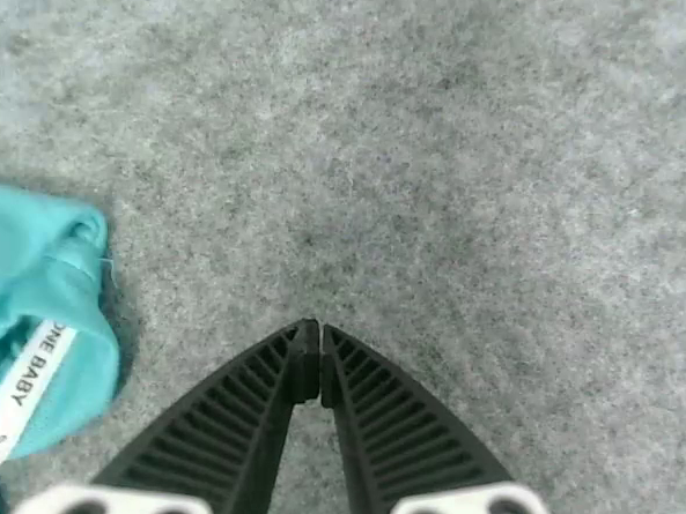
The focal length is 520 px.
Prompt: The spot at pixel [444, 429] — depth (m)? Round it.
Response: Roughly 0.09m.

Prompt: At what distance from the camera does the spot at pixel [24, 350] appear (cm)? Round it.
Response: Its depth is about 13cm.

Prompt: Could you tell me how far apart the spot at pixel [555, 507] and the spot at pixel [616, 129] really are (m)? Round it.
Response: 0.10m

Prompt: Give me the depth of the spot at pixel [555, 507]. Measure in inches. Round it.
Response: The spot at pixel [555, 507] sits about 5in away.

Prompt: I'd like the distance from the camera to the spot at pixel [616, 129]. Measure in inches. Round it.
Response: It's roughly 5in from the lens.

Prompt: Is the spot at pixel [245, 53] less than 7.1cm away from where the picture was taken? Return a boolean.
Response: false

